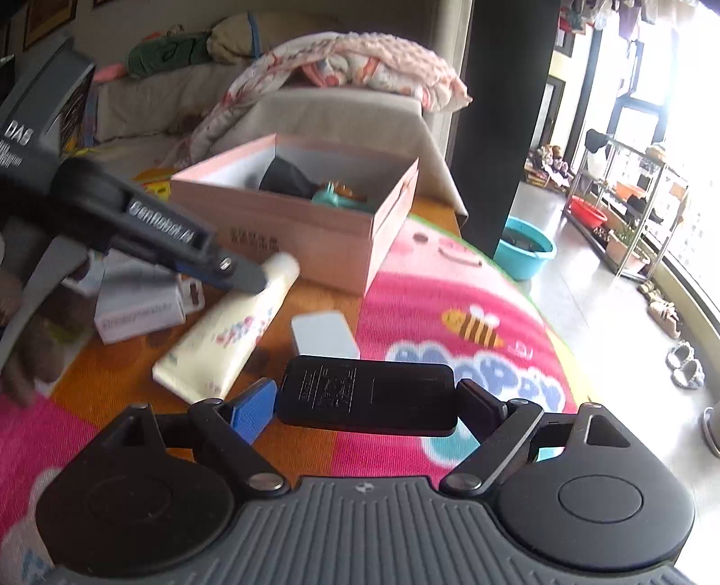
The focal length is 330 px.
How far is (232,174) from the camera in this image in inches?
13.36

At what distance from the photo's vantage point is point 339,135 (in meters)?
0.436

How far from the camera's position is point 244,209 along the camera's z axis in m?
0.244

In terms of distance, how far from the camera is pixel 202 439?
71 mm

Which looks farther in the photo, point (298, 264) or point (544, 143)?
point (544, 143)

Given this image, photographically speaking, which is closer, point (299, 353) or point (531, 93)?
point (299, 353)

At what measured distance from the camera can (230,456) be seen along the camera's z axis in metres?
0.063

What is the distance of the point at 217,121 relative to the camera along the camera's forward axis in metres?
0.474

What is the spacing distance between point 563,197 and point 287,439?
319.0 cm

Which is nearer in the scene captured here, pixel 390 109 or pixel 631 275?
pixel 390 109

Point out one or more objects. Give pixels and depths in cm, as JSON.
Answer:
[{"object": "shelf rack", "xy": [630, 198], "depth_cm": 144.3}, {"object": "box", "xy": [306, 216], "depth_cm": 23.3}, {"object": "white carton", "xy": [140, 306], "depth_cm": 18.5}, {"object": "white-grey rectangular case", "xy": [324, 338], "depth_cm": 19.5}, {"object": "tube", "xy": [230, 333], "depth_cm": 17.9}, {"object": "blanket", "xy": [360, 68], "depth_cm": 41.7}]

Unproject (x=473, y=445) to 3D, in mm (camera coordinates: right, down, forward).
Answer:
(61, 80, 170)

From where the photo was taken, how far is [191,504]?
1.79 inches

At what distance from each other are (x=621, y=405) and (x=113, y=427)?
1317 millimetres

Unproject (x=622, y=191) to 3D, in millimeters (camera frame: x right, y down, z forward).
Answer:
(1637, -716, 1576)

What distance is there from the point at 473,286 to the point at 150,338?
0.265 m

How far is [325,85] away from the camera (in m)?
0.437

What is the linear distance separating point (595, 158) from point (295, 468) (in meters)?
2.678
